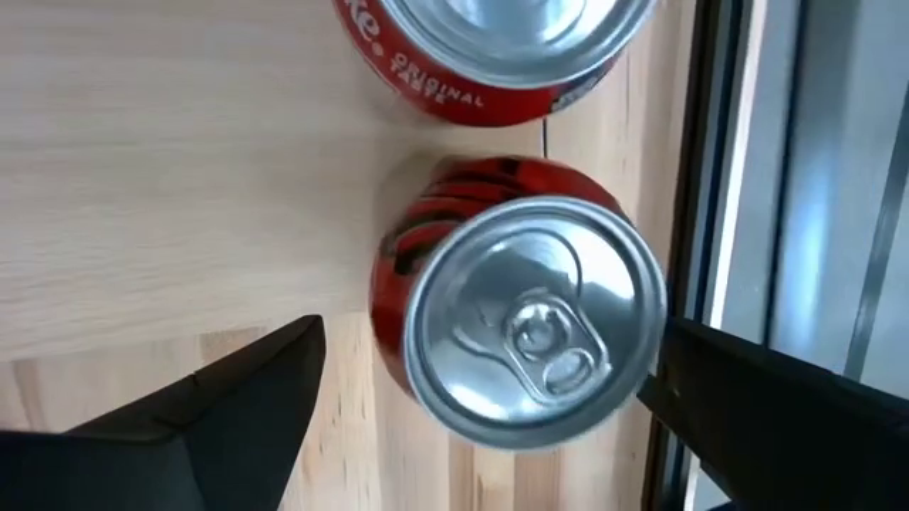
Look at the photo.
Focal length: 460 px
[INFO] the tall can at [519, 290] distance from fingertips (inches): 0.9
